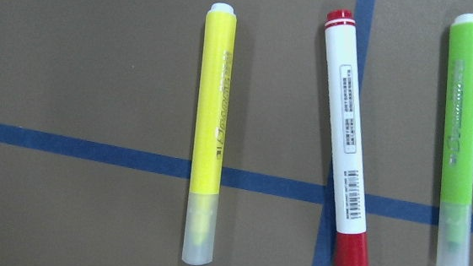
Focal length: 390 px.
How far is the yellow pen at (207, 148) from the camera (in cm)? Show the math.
Real size: about 13.2 cm
Edges: (196, 264), (222, 3)
Apparent size = sqrt((222 - 196)^2 + (264 - 3)^2) = 262 px
Depth = focal length * real size / apparent size = 390 * 13.2 / 262 = 19.6 cm
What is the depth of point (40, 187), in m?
0.208
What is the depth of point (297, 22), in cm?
21.1
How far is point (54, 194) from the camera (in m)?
0.208
